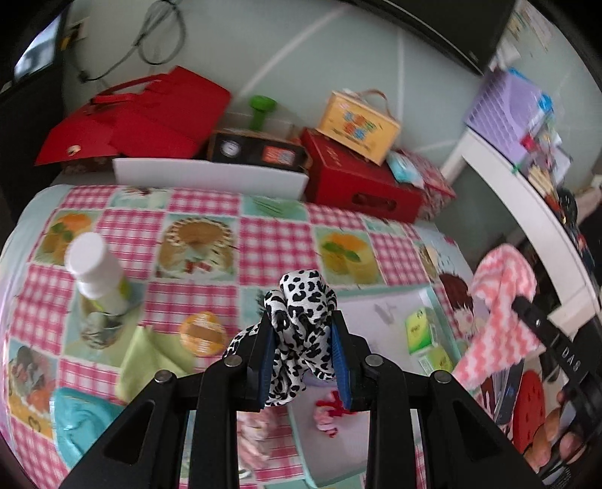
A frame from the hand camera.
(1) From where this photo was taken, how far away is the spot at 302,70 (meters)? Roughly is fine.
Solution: The depth is 0.49 m.
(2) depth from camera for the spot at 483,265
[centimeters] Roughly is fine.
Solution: Estimated at 17 cm.
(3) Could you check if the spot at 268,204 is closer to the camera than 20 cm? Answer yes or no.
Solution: No
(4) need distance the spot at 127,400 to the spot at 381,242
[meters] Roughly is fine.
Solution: 0.47 m or so.
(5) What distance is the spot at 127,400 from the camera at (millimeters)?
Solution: It's roughly 140 mm from the lens.
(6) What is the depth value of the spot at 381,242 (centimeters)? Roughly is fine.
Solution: About 44 cm.
